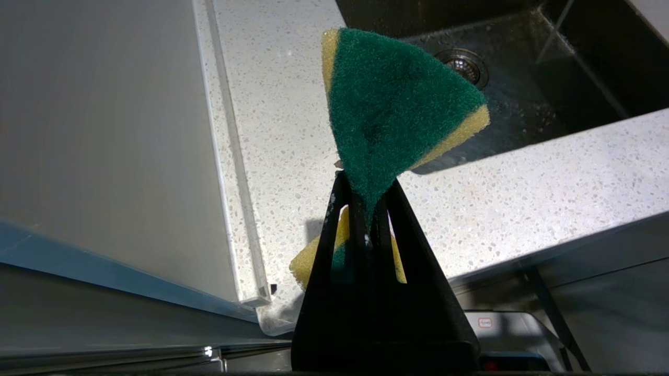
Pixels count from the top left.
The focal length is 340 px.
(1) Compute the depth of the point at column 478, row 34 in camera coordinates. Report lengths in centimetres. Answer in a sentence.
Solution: The point at column 478, row 34 sits about 65.1cm away.
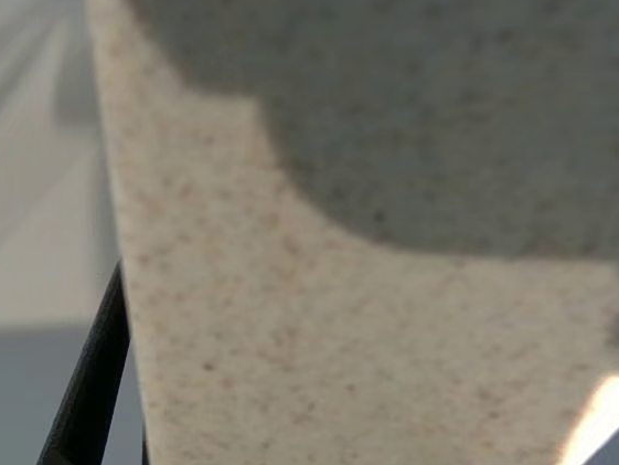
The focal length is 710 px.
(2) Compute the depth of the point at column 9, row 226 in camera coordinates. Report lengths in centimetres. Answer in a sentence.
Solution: The point at column 9, row 226 sits about 24.7cm away.
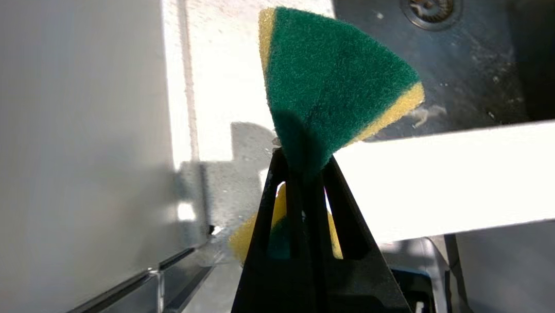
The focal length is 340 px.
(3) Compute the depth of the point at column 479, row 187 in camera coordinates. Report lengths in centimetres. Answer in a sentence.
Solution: The point at column 479, row 187 sits about 33.7cm away.
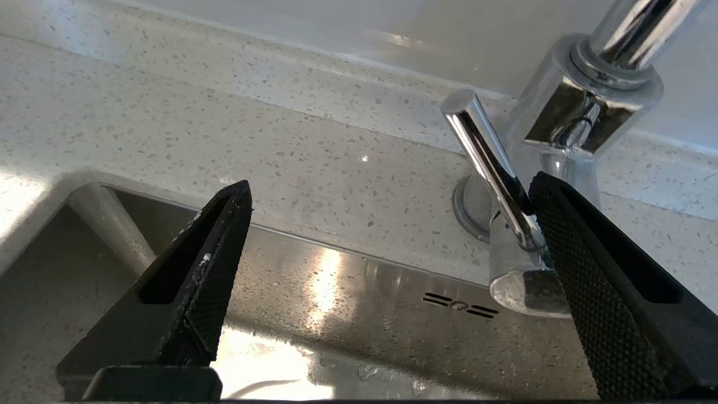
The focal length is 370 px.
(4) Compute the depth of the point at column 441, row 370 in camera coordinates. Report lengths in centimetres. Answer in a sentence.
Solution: The point at column 441, row 370 sits about 35.5cm away.
